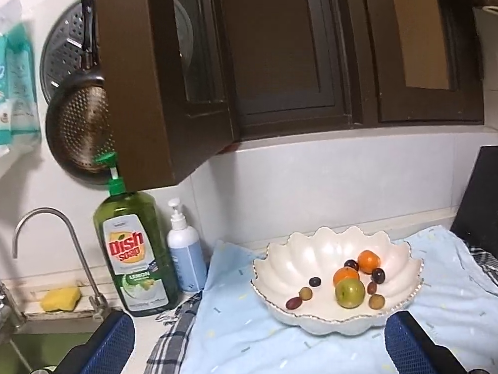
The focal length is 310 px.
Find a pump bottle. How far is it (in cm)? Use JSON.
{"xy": [187, 249], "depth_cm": 52.9}
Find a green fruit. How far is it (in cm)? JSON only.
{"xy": [350, 293], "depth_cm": 45.1}
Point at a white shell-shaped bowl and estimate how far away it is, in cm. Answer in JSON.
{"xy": [293, 259], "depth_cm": 58.5}
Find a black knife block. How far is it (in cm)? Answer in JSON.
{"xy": [494, 202], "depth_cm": 47.3}
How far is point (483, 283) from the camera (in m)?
0.45
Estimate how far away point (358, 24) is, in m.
0.53
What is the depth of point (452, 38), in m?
0.56
